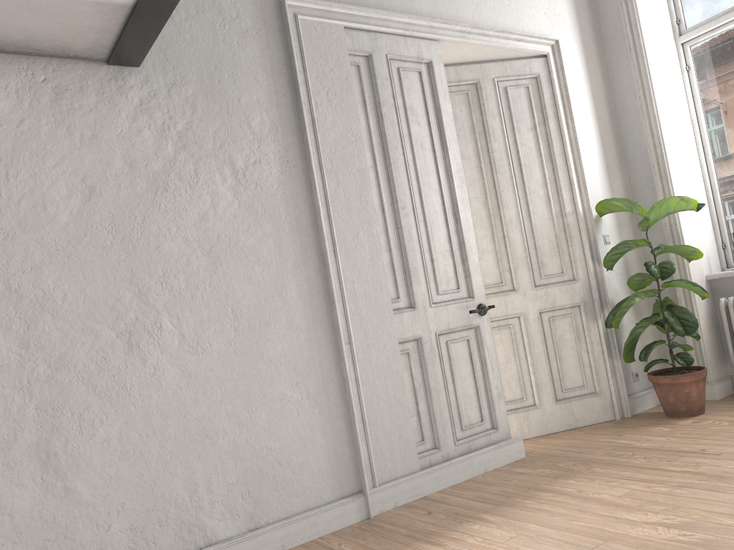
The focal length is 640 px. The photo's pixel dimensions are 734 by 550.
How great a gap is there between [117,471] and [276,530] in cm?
83

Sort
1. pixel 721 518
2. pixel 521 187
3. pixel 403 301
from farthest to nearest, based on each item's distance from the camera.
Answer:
pixel 521 187, pixel 403 301, pixel 721 518

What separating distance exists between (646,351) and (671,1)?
2932 mm

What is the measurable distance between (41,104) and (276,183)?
1.16m

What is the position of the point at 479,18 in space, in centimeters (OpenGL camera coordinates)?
(79, 186, -450)

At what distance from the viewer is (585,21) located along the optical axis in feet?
17.1

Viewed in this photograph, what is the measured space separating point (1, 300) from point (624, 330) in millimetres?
4201

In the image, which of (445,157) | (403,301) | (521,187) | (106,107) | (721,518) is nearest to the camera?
(721,518)

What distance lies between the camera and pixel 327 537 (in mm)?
3216

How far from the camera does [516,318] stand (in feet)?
15.3

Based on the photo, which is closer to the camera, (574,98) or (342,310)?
(342,310)

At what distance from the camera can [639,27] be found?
4.99m

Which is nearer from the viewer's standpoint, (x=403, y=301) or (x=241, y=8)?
(x=241, y=8)

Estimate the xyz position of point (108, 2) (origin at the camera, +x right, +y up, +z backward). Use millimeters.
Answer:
(-1021, 1099, -2512)

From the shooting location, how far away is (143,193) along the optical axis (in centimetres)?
302

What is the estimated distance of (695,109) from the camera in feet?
17.0

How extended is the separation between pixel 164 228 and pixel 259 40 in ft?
3.99

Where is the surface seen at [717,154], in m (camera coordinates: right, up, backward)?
(2.82, 1.02, -5.11)

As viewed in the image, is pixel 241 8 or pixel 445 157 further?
pixel 445 157

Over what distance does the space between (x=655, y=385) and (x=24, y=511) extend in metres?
3.98

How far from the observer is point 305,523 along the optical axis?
321 centimetres

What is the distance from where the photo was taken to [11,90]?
2768 millimetres

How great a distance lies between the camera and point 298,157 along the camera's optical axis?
352 centimetres
